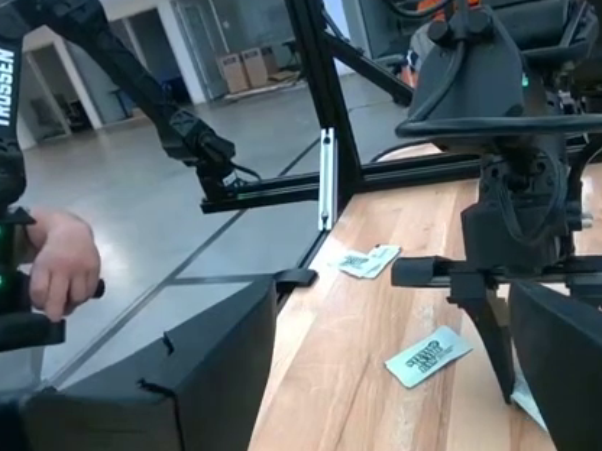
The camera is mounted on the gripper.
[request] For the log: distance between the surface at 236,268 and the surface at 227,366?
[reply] Roughly 2.34 metres
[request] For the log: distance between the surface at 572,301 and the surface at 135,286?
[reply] Roughly 2.63 metres
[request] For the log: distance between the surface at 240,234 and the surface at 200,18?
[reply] Roughly 3.11 metres
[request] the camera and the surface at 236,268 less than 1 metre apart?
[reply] No
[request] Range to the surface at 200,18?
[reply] Roughly 4.86 metres
